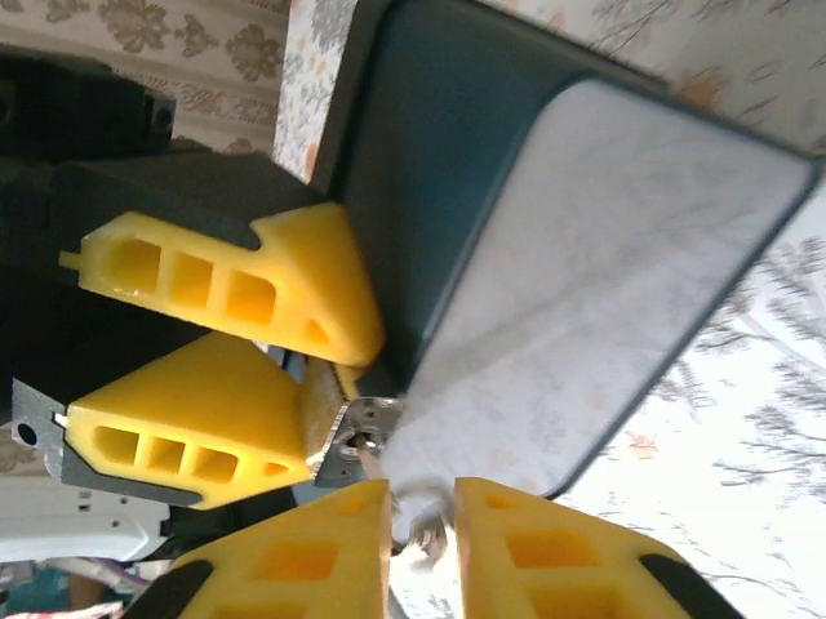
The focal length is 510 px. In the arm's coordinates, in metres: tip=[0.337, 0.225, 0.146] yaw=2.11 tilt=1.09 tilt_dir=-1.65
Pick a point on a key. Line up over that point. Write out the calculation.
Key: pixel (365, 455)
Spot straight below the gripper: (763, 433)
Gap right in the image ≈ -0.020 m
Gap up in the image ≈ 0.005 m (as if seen from straight overhead; perspective puts the point's pixel below the landing spot)
Image right, in the arm's axes = (cos(yaw), sin(yaw)) = (cos(2.11), sin(2.11)) = (-0.513, 0.858)
Image up, in the arm's axes = (-sin(yaw), cos(yaw)) = (-0.858, -0.513)
Move = gap right × image right + gap up × image up = -0.020 × (-0.513, 0.858) + 0.005 × (-0.858, -0.513) = (0.006, -0.020) m
Goal = tip + move = (0.337, 0.225) + (0.006, -0.020) = (0.343, 0.205) m
Distance to move = √(0.006² + (-0.020)²) = 0.021 m
Lined up already (within 0.02 m)? 0.021 ≥ 0.02, so no
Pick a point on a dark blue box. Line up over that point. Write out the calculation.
Dark blue box: pixel (439, 194)
Spot straight below the gripper: (763, 433)
Gap right in the image ≈ -0.001 m
Gap up in the image ≈ 0.060 m
Image right, in the arm's axes = (cos(yaw), sin(yaw)) = (cos(2.11), sin(2.11)) = (-0.513, 0.858)
Image up, in the arm's axes = (-sin(yaw), cos(yaw)) = (-0.858, -0.513)
Move = gap right × image right + gap up × image up = -0.001 × (-0.513, 0.858) + 0.060 × (-0.858, -0.513) = (-0.051, -0.032) m
Goal = tip + move = (0.337, 0.225) + (-0.051, -0.032) = (0.286, 0.193) m
Distance to move = √((-0.051)² + (-0.032)²) = 0.060 m
Lined up already (within 0.02 m)? 0.060 ≥ 0.02, so no
